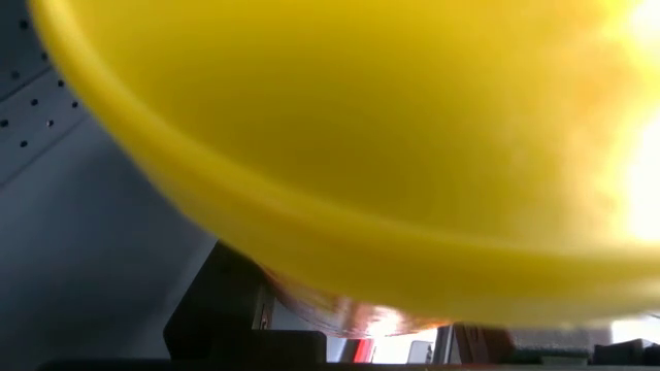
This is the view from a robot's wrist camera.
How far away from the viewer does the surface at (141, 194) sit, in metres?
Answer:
0.273 m.
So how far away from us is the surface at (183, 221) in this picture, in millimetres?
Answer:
269 mm.
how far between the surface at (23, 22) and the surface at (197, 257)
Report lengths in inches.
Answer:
7.7 in.
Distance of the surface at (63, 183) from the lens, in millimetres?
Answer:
264 mm.
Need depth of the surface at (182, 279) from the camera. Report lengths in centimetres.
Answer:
24.6 cm.
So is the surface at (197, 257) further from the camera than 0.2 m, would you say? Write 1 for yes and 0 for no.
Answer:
1
